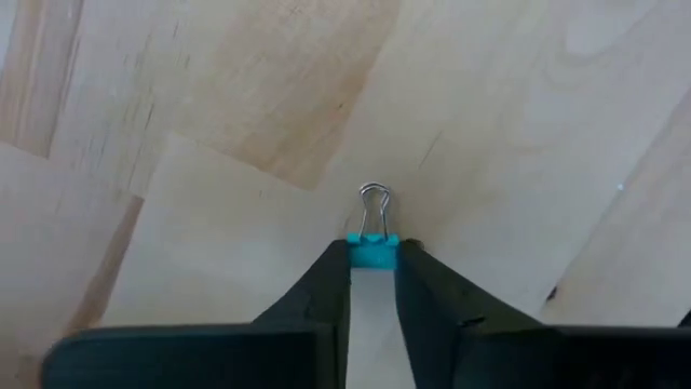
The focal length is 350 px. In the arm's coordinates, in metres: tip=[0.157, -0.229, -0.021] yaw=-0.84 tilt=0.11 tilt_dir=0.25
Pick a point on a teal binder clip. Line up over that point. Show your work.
Teal binder clip: pixel (374, 246)
Where the gripper would land: (380, 258)
Error right in the image ≈ -0.004 m
Error up in the image ≈ 0.008 m
Image right, in the arm's axes = (cos(yaw), sin(yaw)) = (cos(-0.84), sin(-0.84)) = (0.667, -0.745)
Image up, in the arm's axes = (-sin(yaw), cos(yaw)) = (0.745, 0.667)
Move = error right · image right + error up · image up = -0.004 · (0.667, -0.745) + 0.008 · (0.745, 0.667) = (0.003, 0.008) m
Target = tip + move = (0.157, -0.229) + (0.003, 0.008) = (0.160, -0.221) m
Length of the move = √(0.003² + 0.008²) = 0.009 m
Lined up already (within 0.02 m)? 0.009 < 0.02, so yes
